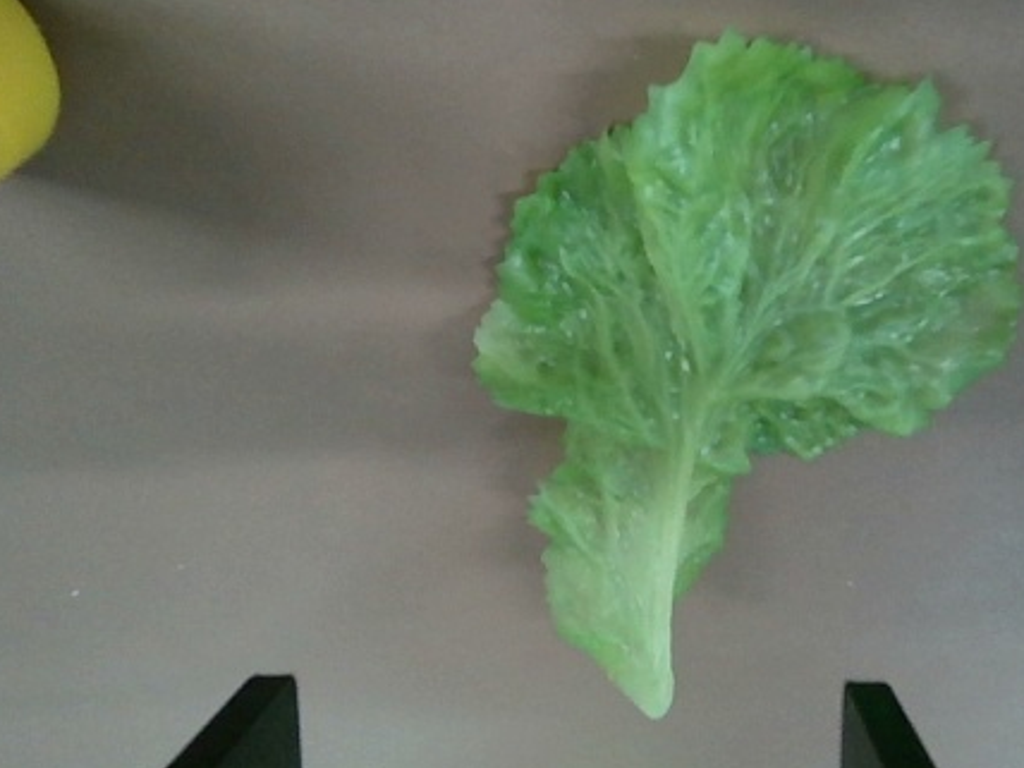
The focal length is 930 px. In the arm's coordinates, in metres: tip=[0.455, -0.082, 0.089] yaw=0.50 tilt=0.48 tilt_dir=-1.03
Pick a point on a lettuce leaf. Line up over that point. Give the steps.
Lettuce leaf: at (769, 266)
Where the gripper would land: (584, 442)
Gap right in the picture: about 0.042 m
Gap up in the picture: about 0.047 m
Picture right, in the arm's axes = (cos(yaw), sin(yaw)) = (cos(0.50), sin(0.50)) = (0.878, 0.479)
Picture up, in the arm's axes = (-sin(yaw), cos(yaw)) = (-0.479, 0.878)
Move = gap right * picture right + gap up * picture up = 0.042 * (0.878, 0.479) + 0.047 * (-0.479, 0.878) = (0.014, 0.061) m
New position = tip + move = (0.455, -0.082) + (0.014, 0.061) = (0.469, -0.021) m
Distance to move = sqrt(0.014^2 + 0.061^2) = 0.063 m
Lined up already (within 0.02 m)? 0.063 >= 0.02, so no
